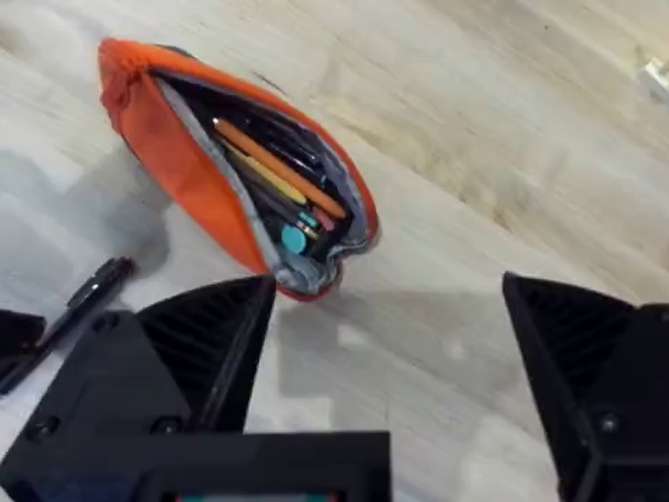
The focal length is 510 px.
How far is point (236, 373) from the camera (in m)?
0.14
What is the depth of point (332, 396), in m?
0.40
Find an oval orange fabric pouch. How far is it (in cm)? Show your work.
Pixel: (195, 175)
Opposite edges: (119, 39), (345, 257)
Size in the image = √((345 - 119)² + (257 - 39)²) = 314 px
Physical size ≈ 20.8 cm
Depth = focal length × physical size / size in the image = 510 × 20.8 / 314 = 33.8 cm
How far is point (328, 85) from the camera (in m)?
0.42
